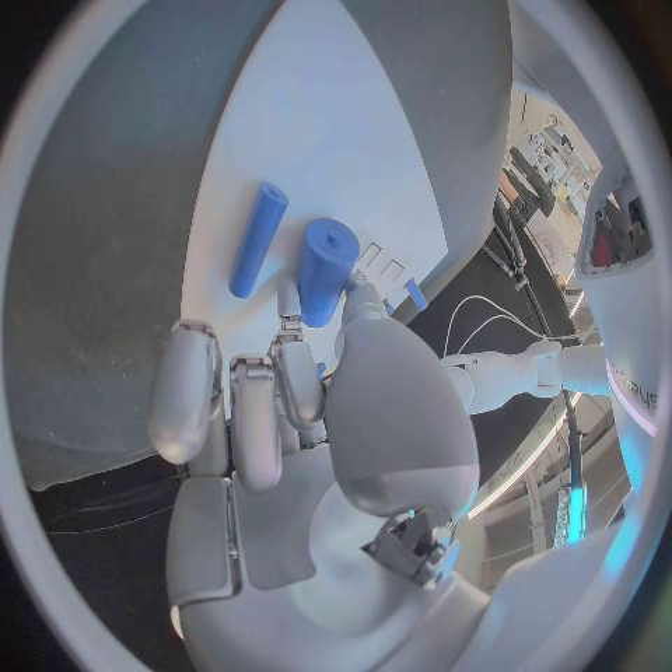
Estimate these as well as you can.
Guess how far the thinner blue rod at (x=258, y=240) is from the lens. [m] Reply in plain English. Roughly 0.078 m from the viewpoint.
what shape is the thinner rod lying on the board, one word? Cylindrical
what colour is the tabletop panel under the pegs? The panel is white.
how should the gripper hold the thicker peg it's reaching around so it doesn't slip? Wrap the thumb and fingers around opposite sides of its body and close gently until the grip is firm.
